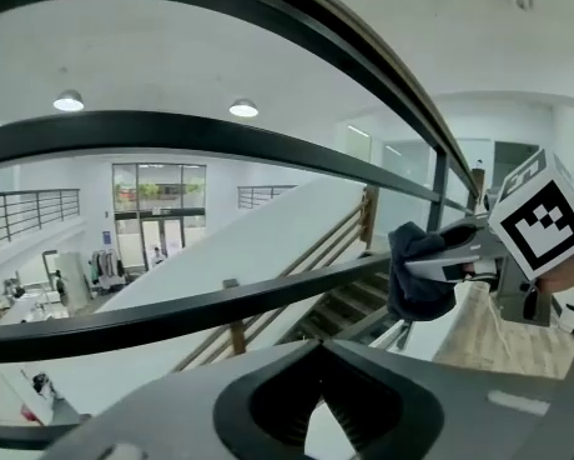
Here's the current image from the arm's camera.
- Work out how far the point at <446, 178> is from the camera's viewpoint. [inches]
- About 20.2in.
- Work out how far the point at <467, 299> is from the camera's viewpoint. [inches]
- About 45.8in.
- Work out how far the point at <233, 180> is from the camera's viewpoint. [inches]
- About 298.5in.
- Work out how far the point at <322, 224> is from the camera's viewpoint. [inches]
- About 86.2in.
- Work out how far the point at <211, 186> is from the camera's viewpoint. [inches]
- About 285.9in.
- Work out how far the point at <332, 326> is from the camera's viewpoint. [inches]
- About 75.6in.
